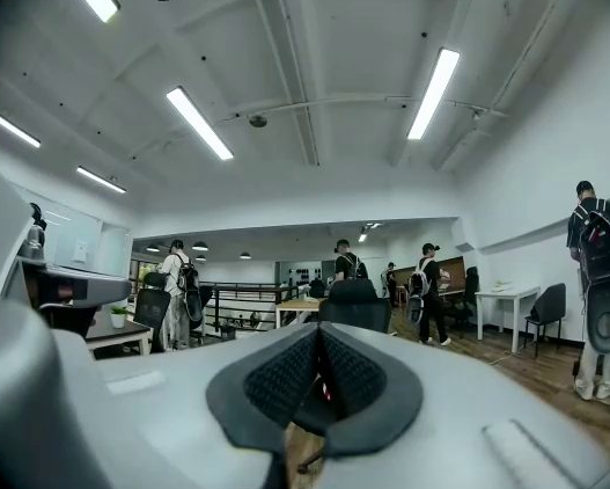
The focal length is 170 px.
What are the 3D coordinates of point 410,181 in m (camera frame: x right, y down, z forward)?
(2.029, -1.216, 2.912)

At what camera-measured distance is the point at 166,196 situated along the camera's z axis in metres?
3.963

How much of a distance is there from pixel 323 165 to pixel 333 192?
2.188 feet

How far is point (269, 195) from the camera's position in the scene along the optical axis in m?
3.373

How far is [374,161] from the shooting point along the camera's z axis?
10.223ft

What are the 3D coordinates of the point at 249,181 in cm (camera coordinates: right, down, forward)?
(-119.4, -132.9, 351.9)

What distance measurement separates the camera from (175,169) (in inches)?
139.07

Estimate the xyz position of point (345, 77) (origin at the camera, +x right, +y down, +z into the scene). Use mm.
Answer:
(474, -2099, 1625)

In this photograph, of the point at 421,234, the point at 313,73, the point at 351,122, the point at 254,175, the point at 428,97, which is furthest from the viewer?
the point at 421,234

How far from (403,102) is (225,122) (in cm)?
247.0

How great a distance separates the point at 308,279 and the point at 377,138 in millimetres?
4147

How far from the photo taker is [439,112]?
1.751 m

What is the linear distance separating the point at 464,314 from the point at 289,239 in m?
4.698

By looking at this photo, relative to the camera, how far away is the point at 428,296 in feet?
7.442

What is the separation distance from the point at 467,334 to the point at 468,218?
2.104m

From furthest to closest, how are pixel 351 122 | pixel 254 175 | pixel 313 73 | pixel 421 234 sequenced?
1. pixel 421 234
2. pixel 254 175
3. pixel 351 122
4. pixel 313 73

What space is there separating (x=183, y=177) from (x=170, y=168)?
0.496 m

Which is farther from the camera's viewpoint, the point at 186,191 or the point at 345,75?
the point at 186,191

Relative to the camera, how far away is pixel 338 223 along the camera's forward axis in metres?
3.082

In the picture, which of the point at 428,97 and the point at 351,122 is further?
the point at 351,122

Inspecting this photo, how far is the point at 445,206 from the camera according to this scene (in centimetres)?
268.4

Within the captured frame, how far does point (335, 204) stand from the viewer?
3.102m

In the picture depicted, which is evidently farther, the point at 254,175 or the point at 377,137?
the point at 254,175
